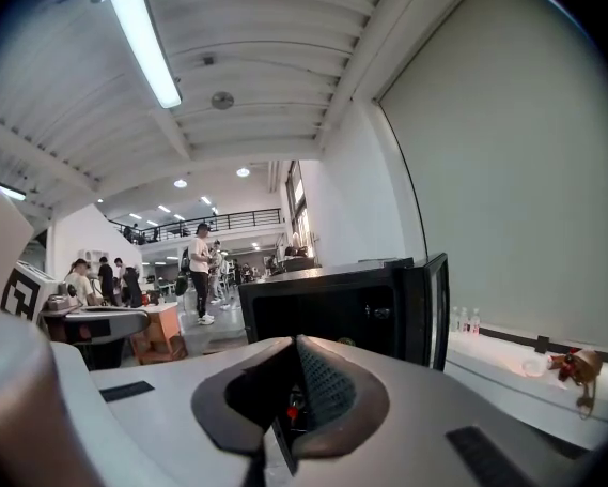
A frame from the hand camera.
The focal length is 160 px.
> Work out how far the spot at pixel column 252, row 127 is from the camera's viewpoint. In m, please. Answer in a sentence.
Looking through the camera, the spot at pixel column 252, row 127 is about 2.055 meters away.
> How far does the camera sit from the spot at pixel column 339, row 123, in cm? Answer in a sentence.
From where the picture was taken, the spot at pixel column 339, row 123 is about 200.9 centimeters away.
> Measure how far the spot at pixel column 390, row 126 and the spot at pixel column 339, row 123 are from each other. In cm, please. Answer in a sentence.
distance from the spot at pixel column 390, row 126 to the spot at pixel column 339, row 123 is roughly 82.0 centimeters
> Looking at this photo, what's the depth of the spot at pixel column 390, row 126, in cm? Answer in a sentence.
The spot at pixel column 390, row 126 lies at roughly 145.5 centimeters from the camera.
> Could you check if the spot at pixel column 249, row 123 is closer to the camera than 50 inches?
No
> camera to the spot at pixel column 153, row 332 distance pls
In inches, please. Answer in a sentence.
The depth of the spot at pixel column 153, row 332 is 53.3 inches.
